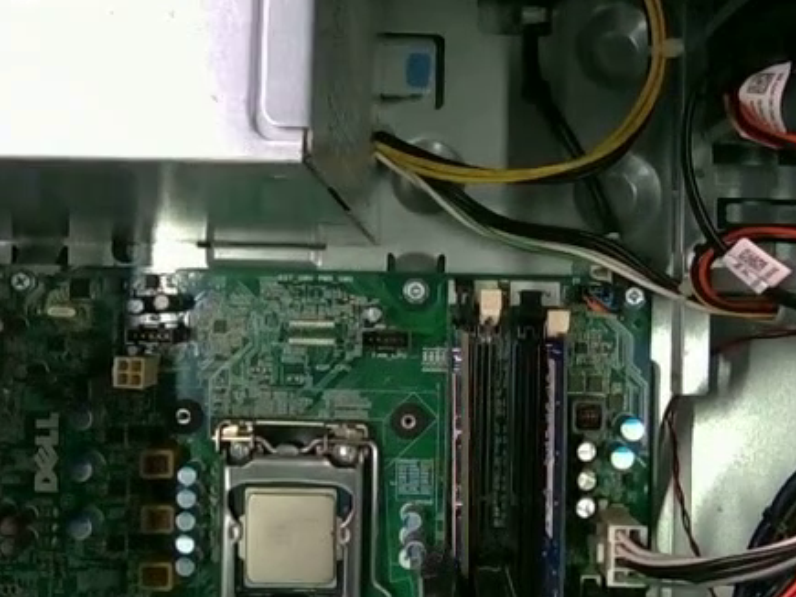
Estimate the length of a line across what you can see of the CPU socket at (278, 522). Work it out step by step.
Physical size ≈ 4.9 cm
Edge pixels: (224, 522), (374, 522)
Size in pixels = 374 − 224 = 150 px
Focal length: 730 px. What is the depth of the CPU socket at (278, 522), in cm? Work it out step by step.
Depth = focal length × physical size ÷ size in pixels = 730 × 4.9 ÷ 150 = 23.8 cm
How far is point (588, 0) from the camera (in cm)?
25.2
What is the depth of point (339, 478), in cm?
23.5
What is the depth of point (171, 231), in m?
0.215
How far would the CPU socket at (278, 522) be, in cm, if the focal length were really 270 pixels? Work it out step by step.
Depth = focal length × physical size ÷ size in pixels = 270 × 4.9 ÷ 150 = 8.8 cm
